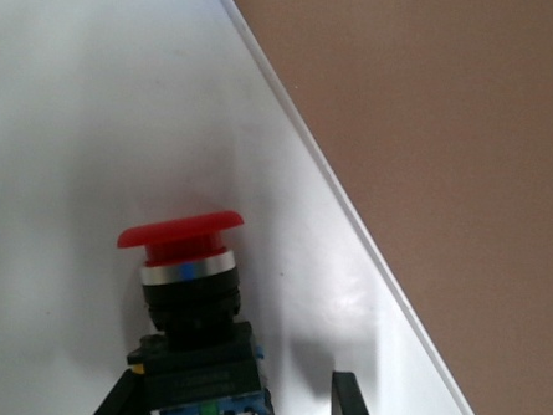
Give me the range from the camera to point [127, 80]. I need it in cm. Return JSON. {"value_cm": 16.4}
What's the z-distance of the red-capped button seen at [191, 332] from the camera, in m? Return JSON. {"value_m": 0.138}
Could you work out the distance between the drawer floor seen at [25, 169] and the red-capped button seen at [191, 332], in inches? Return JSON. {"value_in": 3.2}
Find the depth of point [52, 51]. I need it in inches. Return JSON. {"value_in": 6.4}
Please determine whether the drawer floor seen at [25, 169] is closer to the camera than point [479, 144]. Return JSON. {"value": true}
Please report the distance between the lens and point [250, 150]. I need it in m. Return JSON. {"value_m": 0.169}
